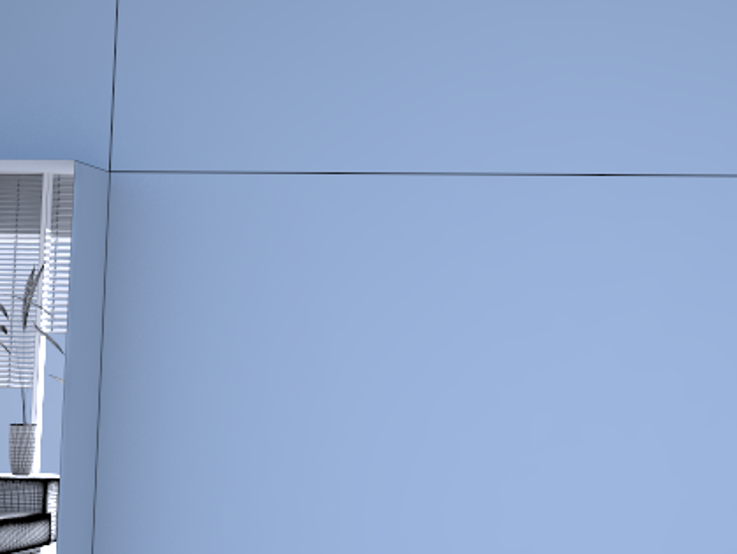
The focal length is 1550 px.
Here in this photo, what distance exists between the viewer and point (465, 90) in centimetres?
679

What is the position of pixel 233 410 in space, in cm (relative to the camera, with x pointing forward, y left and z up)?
(693, 58, -58)

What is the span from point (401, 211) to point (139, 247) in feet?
3.92

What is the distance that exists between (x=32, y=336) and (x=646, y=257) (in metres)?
8.53

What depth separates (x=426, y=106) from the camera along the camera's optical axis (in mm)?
6825

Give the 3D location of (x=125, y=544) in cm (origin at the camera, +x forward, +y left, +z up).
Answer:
(701, 105, -117)

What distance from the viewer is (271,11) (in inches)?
277

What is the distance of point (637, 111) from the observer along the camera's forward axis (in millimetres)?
6596

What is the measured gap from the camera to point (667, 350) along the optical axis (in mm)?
6496

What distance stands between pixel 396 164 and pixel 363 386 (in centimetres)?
98

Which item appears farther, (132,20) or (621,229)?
(132,20)

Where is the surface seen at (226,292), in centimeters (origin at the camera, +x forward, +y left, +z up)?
(698, 62, -7)

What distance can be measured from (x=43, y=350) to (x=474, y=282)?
7937mm

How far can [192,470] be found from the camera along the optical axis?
274 inches

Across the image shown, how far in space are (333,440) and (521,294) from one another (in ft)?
3.40

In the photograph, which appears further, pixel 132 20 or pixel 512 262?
pixel 132 20

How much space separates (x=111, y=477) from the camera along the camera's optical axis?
7046 millimetres

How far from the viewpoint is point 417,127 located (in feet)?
22.4

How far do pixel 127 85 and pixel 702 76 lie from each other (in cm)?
258

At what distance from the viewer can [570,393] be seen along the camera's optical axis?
658 centimetres

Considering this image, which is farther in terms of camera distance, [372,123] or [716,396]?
[372,123]
